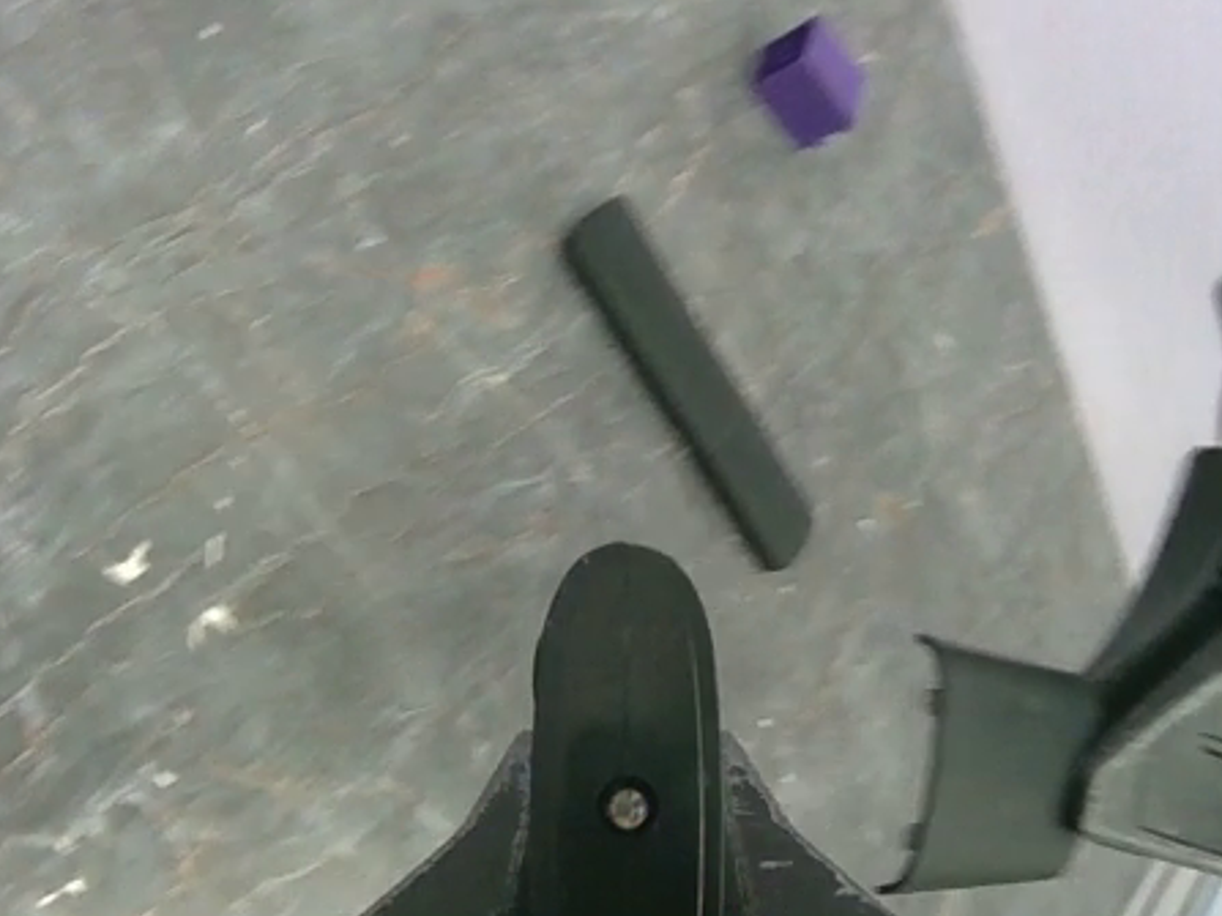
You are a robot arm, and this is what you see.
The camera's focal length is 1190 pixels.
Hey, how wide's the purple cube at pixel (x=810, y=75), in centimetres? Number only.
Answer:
4.1
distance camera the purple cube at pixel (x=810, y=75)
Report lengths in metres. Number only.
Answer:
0.506
